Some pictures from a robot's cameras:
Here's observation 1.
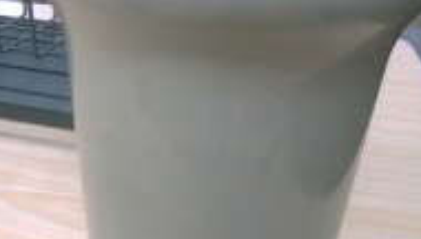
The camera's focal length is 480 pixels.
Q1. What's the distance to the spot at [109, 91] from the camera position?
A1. 0.100 m

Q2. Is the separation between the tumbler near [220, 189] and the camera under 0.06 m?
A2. No

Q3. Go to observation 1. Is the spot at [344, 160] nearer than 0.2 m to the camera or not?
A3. Yes

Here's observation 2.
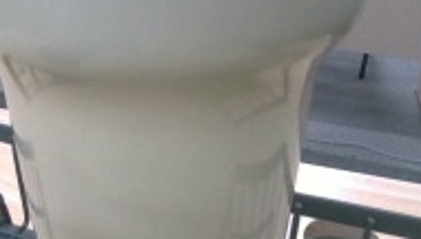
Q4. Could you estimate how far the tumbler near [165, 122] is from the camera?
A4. 0.091 m

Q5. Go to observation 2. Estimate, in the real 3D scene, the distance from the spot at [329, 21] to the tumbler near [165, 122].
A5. 0.036 m

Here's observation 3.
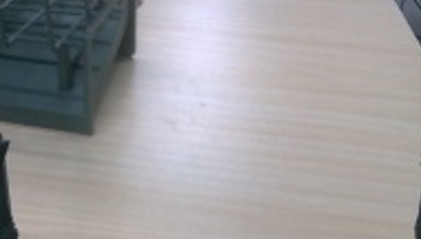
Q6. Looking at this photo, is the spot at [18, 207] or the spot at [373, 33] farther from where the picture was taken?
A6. The spot at [373, 33]

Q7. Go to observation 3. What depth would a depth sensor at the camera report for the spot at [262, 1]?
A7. 0.446 m

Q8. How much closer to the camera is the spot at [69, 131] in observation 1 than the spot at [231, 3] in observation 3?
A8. 0.121 m

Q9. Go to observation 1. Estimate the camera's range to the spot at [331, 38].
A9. 0.087 m

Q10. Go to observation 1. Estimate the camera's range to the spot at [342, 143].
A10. 0.107 m

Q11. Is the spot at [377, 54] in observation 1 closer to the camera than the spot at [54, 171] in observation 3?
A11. Yes

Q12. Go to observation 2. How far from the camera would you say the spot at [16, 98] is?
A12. 0.098 m

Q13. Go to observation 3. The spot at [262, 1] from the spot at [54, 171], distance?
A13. 0.276 m

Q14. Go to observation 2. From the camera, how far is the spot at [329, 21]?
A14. 0.091 m

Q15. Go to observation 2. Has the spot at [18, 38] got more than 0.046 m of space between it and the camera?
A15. Yes

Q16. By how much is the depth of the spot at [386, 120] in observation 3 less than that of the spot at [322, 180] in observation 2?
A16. 0.075 m

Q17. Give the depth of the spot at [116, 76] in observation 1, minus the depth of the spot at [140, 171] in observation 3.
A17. -0.150 m

